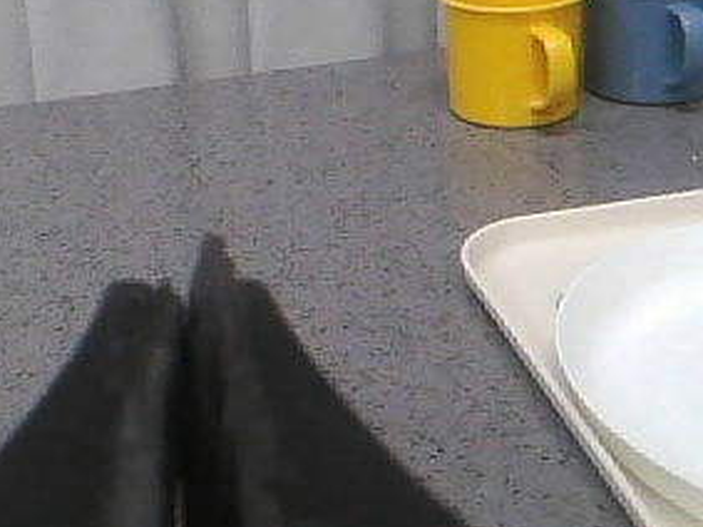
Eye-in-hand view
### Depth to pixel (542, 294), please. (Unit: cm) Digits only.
50.6

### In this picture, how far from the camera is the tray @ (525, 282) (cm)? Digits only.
51.4

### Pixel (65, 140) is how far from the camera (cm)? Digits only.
67.9

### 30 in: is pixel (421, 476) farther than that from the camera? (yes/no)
no

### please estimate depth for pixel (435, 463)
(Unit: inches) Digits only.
16.3

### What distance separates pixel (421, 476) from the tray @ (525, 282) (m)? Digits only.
0.131

